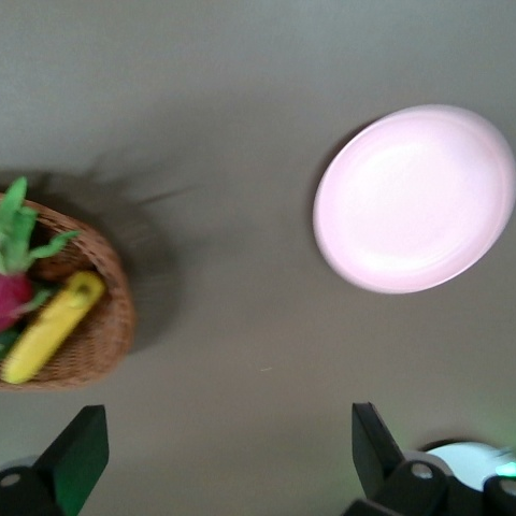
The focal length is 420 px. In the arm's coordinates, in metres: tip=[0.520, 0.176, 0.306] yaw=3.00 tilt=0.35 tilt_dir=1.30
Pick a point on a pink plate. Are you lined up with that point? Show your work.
Pink plate: at (416, 199)
Going straight down, the gripper lands at: (257, 184)
Gap right in the picture: about 0.168 m
Gap up in the picture: about -0.013 m
Picture right, in the arm's axes = (cos(yaw), sin(yaw)) = (cos(3.00), sin(3.00)) = (-0.990, 0.141)
Picture up, in the arm's axes = (-sin(yaw), cos(yaw)) = (-0.141, -0.990)
Move = gap right * picture right + gap up * picture up = 0.168 * (-0.990, 0.141) + (-0.013) * (-0.141, -0.990) = (-0.164, 0.037) m
Target = tip + move = (0.520, 0.176) + (-0.164, 0.037) = (0.356, 0.213) m
Length of the move = sqrt((-0.164)^2 + 0.037^2) = 0.168 m
Lined up (within 0.02 m)? 0.168 >= 0.02, so no
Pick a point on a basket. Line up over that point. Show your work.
Basket: at (100, 341)
Going straight down, the gripper lands at: (257, 184)
Gap right in the picture: about -0.187 m
Gap up in the picture: about -0.181 m
Picture right, in the arm's axes = (cos(yaw), sin(yaw)) = (cos(3.00), sin(3.00)) = (-0.990, 0.141)
Picture up, in the arm's axes = (-sin(yaw), cos(yaw)) = (-0.141, -0.990)
Move = gap right * picture right + gap up * picture up = -0.187 * (-0.990, 0.141) + (-0.181) * (-0.141, -0.990) = (0.211, 0.153) m
Target = tip + move = (0.520, 0.176) + (0.211, 0.153) = (0.731, 0.329) m
Length of the move = sqrt(0.211^2 + 0.153^2) = 0.261 m
Lined up before the move (within 0.02 m)? 0.261 >= 0.02, so no
